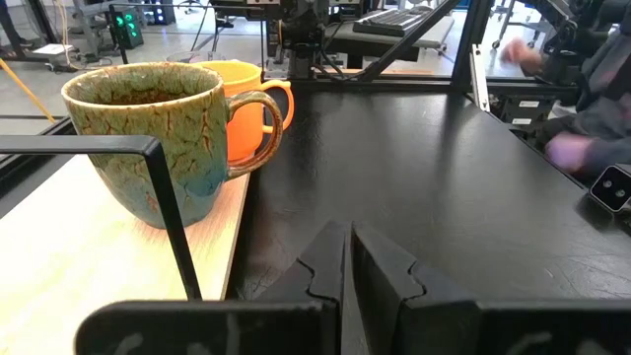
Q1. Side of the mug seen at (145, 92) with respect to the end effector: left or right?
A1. Left, that's it.

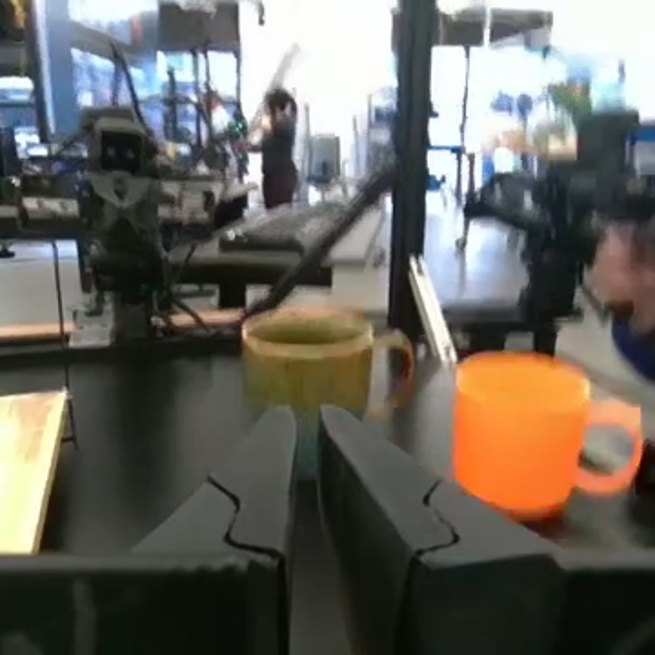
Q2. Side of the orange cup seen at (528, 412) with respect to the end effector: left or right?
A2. Right, that's it.

